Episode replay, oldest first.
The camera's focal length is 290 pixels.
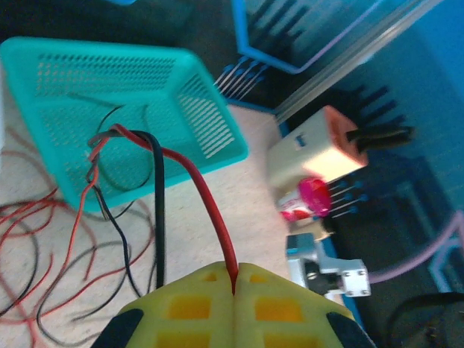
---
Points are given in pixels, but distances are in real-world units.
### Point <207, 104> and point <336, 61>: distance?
roughly 0.405 m

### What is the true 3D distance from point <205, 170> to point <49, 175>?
roughly 0.239 m

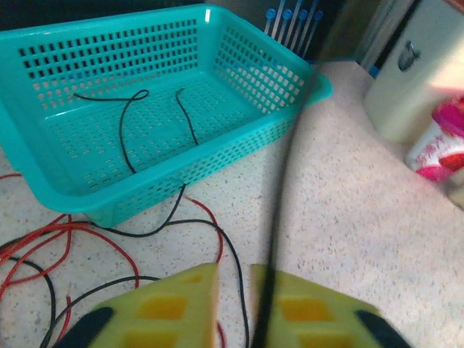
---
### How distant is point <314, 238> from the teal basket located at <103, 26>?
roughly 0.376 m

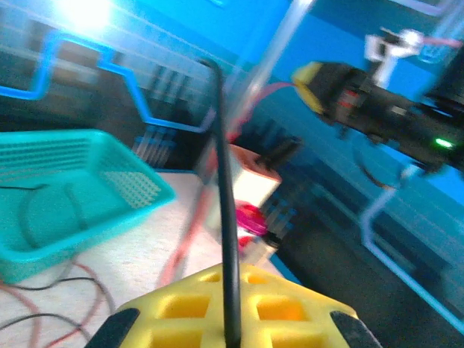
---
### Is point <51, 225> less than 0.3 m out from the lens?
no

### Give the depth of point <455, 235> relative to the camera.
roughly 0.606 m

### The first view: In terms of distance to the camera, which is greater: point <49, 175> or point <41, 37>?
point <41, 37>

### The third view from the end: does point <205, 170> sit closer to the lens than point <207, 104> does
yes

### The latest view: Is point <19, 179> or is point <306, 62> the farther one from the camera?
point <306, 62>

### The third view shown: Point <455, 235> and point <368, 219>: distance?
roughly 0.172 m

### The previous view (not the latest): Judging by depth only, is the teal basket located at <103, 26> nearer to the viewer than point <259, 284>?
no

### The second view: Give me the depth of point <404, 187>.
roughly 0.432 m

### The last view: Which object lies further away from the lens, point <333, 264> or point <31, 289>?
point <333, 264>

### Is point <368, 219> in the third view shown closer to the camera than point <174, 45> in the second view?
no

